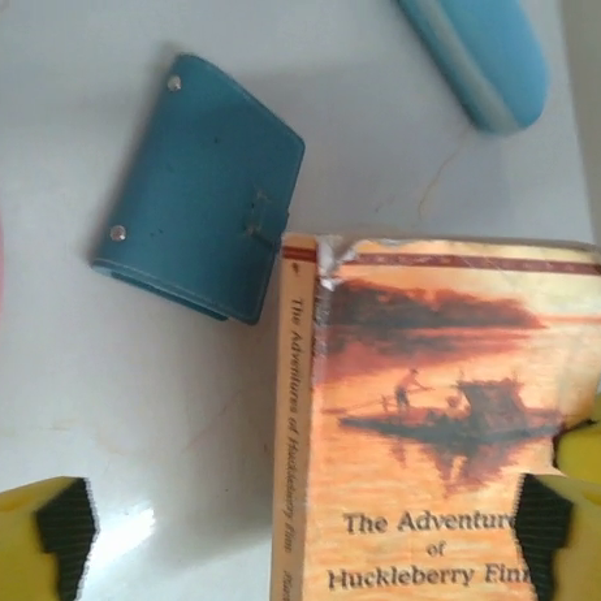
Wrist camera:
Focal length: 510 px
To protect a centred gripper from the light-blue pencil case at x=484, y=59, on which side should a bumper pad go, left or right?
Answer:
right
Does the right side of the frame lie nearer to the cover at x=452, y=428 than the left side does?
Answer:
yes
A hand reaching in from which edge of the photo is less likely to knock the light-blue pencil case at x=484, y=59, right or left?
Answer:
left
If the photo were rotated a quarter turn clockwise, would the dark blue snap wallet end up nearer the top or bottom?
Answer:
top
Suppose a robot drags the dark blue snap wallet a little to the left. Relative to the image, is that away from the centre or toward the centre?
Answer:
away from the centre
